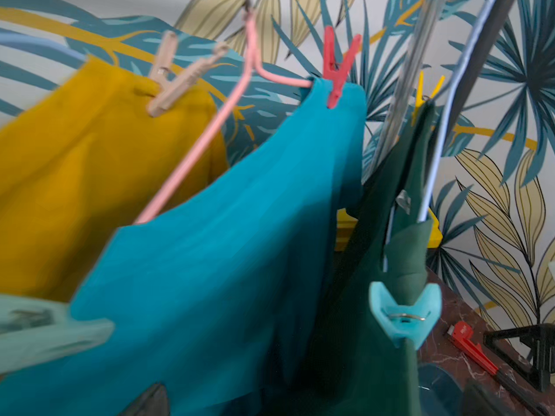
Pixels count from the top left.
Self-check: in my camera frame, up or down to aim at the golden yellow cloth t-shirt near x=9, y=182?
Up.
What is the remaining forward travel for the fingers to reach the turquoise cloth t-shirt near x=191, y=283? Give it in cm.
8.1 centimetres.
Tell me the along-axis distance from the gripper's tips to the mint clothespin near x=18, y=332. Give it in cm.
1.9 centimetres.
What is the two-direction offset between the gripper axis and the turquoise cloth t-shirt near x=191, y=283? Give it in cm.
7.4 centimetres left, 2.1 centimetres down.
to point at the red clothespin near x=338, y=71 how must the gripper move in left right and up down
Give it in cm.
2.0 centimetres right, 8.5 centimetres up.
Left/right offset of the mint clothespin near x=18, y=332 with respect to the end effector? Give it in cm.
11.0 centimetres left.
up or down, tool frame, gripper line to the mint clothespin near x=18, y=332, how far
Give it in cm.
0.6 centimetres up.
